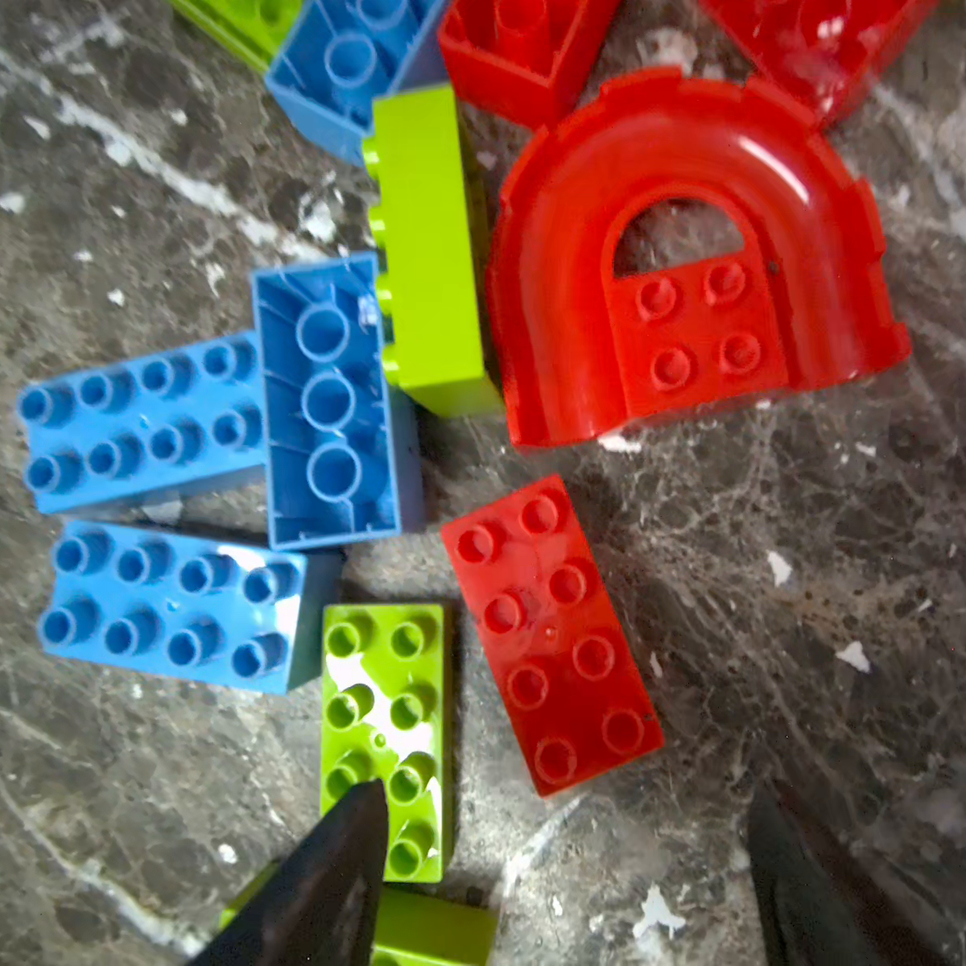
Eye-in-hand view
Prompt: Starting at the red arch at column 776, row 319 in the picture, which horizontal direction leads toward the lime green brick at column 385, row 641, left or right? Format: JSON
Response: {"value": "left"}

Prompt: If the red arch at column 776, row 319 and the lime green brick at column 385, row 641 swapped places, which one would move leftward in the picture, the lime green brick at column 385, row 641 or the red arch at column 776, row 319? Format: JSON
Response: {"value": "the red arch"}

